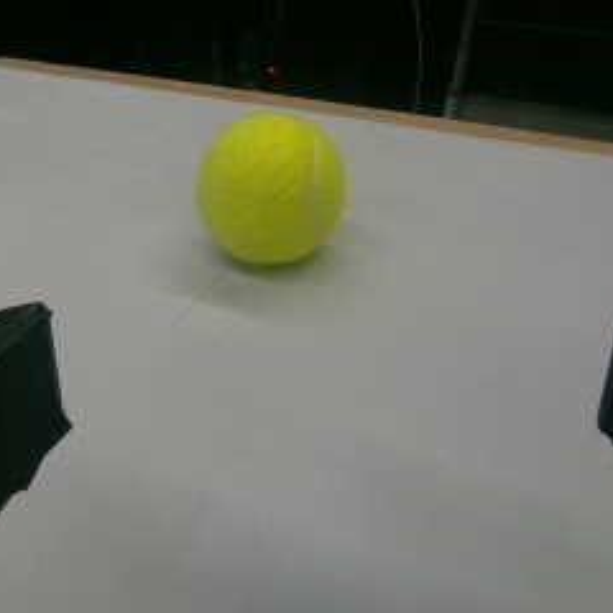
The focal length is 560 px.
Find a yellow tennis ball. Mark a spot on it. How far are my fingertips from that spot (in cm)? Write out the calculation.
Where the fingertips would meet: pixel (326, 338), depth: about 11.2 cm
Yellow tennis ball: pixel (269, 185), depth: about 21.9 cm
Ahead = object depth - fingertip depth = 21.9 - 11.2 = 10.7 cm
Right of the fingertips: about -1.4 cm
Down from the fingertips: about -5.4 cm
Straight-line distance = sqrt(ahead^2 + right^2 + down^2) = sqrt(10.7^2 + (-1.4)^2 + (-5.4)^2) = 12.1 cm
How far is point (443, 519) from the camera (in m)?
0.16
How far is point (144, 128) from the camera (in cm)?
40.9
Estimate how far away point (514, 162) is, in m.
0.37
